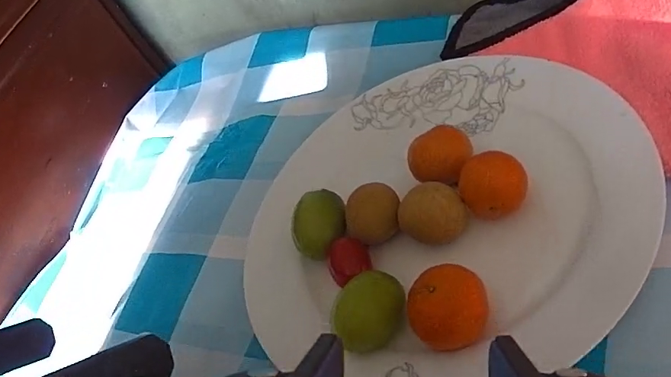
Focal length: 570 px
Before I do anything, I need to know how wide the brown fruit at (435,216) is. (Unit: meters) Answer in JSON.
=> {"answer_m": 0.029}
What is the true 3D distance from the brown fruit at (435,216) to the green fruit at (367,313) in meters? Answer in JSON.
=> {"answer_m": 0.052}
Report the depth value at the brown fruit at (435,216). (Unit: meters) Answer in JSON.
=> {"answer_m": 0.245}
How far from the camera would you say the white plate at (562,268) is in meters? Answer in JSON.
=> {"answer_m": 0.225}
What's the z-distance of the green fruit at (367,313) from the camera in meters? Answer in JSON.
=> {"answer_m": 0.225}
